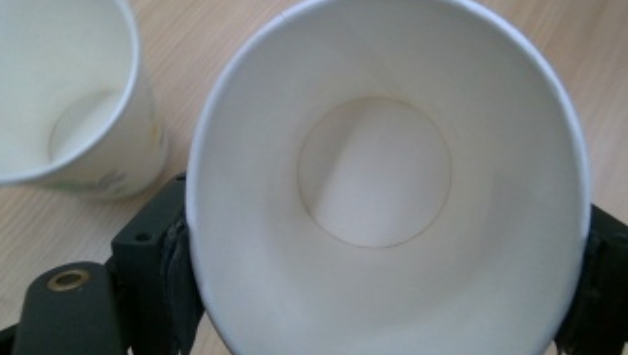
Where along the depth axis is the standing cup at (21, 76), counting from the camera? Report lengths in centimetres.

16.0 cm.

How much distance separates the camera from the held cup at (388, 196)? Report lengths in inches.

5.1 in.

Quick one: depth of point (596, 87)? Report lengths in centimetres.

23.2 cm.

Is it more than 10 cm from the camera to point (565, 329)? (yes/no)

No.

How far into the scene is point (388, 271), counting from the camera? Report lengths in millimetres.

115 mm.

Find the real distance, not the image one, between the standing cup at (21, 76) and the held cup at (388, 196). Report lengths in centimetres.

14.9 cm.

